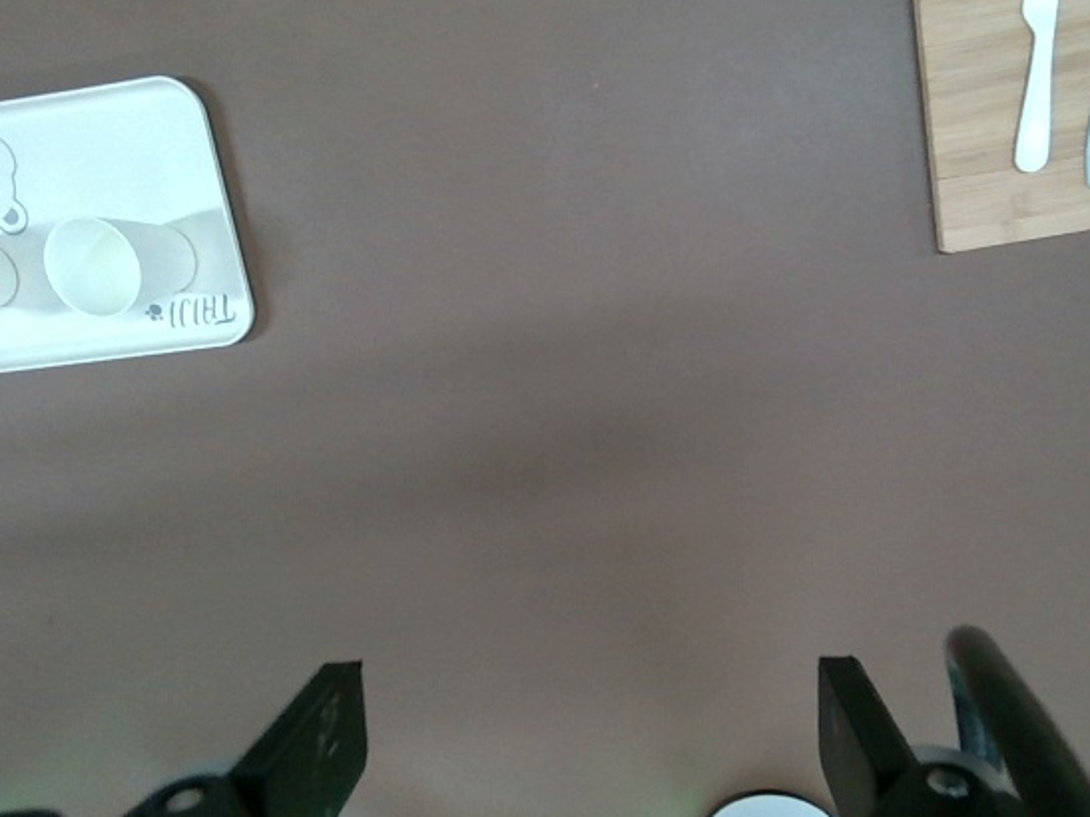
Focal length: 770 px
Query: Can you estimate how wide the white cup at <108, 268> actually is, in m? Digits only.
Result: 0.072
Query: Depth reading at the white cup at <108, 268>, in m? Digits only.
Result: 0.608
